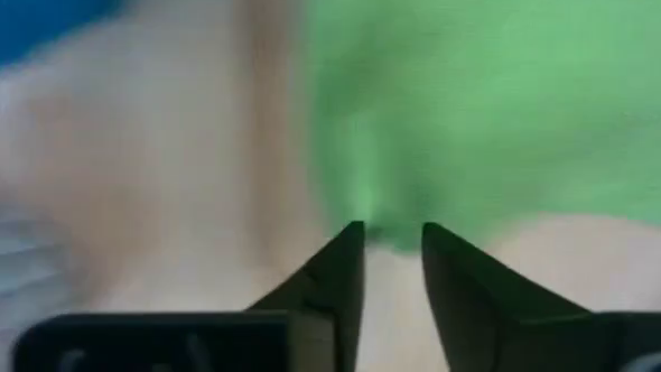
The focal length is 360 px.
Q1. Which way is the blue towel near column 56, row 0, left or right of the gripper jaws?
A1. Easy: left.

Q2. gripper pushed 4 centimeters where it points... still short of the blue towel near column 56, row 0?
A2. No

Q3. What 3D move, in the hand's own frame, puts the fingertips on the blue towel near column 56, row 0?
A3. You'd move 10.6 centimeters left, 6.8 centimeters up and 2.8 centimeters forward.

